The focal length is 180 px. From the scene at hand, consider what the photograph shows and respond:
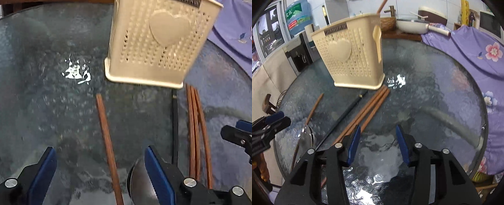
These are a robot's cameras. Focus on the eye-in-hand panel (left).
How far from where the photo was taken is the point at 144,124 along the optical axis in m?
0.220

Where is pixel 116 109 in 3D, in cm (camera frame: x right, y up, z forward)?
(-1.2, -0.9, 22.7)

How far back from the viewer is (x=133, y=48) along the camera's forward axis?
8.92 inches

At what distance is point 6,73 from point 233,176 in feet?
1.205

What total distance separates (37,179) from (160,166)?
0.067 m

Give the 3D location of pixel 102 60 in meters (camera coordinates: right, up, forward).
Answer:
(-0.041, 0.074, 0.300)

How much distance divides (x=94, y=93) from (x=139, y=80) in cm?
7.3

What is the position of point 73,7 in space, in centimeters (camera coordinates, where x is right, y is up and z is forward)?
(-16.6, 31.9, 50.1)

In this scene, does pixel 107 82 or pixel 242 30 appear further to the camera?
pixel 242 30

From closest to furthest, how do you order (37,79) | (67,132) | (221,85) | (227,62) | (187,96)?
(67,132) < (37,79) < (187,96) < (221,85) < (227,62)

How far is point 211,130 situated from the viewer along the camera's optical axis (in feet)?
0.795

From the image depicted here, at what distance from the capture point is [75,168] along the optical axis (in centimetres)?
15.9

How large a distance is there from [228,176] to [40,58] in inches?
13.51

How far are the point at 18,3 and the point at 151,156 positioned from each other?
2.877 ft

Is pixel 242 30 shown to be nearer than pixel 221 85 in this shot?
No

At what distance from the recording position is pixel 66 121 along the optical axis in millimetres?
195

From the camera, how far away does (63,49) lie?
0.987 feet

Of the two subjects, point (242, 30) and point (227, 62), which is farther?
point (242, 30)

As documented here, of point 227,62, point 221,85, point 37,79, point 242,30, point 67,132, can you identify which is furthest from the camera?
point 242,30

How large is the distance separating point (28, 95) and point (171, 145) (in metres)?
0.197

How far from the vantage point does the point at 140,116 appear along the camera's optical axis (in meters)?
0.228

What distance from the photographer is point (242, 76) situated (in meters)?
0.427

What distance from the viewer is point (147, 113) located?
9.22 inches
